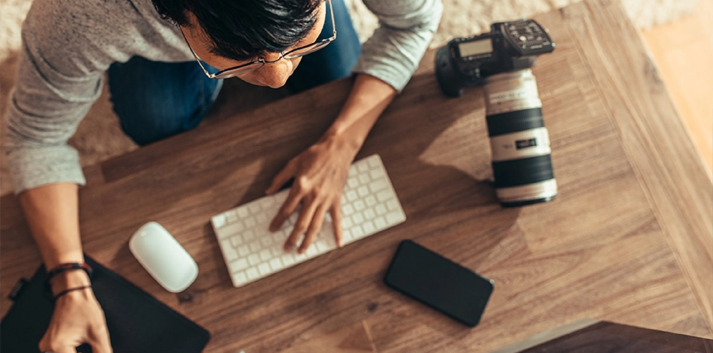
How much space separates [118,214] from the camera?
2.62ft

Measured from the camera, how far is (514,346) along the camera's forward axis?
657mm

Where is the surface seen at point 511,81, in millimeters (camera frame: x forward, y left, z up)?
(733, -235, 144)

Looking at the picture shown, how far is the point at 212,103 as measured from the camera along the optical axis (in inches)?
43.9

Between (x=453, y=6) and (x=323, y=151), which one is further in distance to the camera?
(x=453, y=6)

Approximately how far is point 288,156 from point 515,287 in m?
0.43

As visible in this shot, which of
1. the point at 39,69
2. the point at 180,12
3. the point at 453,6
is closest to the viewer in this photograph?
the point at 180,12

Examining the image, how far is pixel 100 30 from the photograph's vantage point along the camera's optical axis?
68 cm

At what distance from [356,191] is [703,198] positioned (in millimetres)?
559

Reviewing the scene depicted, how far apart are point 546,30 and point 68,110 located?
0.78 m

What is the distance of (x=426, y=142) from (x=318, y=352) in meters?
0.38

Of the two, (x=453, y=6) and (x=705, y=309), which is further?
(x=453, y=6)

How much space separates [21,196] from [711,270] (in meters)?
1.10

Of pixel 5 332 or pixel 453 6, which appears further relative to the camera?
pixel 453 6

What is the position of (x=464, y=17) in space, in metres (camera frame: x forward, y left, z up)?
(1.37, -0.31, 0.45)

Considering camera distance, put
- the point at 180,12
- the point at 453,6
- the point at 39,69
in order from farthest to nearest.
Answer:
the point at 453,6 > the point at 39,69 > the point at 180,12

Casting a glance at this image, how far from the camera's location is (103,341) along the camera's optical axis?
750mm

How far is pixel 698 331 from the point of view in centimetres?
74

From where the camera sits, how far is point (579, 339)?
0.59 metres

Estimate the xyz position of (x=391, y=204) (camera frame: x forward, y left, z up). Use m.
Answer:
(0.79, -0.06, -0.05)

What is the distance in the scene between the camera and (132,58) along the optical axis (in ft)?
3.11

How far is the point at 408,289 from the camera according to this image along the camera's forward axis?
765 mm

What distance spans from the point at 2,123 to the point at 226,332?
39.4 inches
